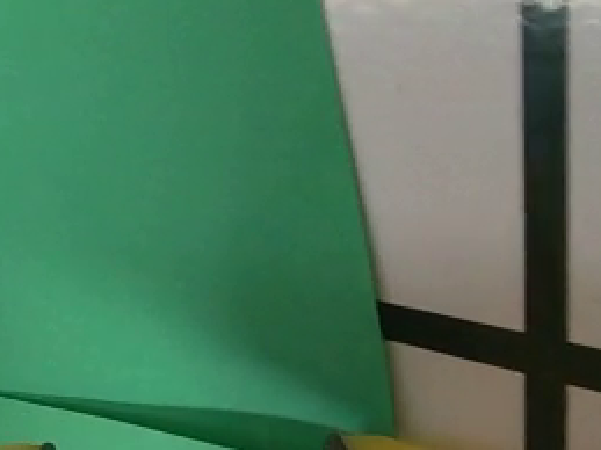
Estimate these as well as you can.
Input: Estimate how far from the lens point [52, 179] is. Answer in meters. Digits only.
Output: 0.122
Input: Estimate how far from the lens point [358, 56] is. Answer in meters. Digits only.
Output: 0.089
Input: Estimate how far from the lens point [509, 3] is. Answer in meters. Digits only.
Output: 0.079
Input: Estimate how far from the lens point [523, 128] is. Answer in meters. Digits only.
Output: 0.081
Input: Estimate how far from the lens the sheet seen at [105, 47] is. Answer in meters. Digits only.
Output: 0.109
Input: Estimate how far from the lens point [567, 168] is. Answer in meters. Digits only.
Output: 0.080
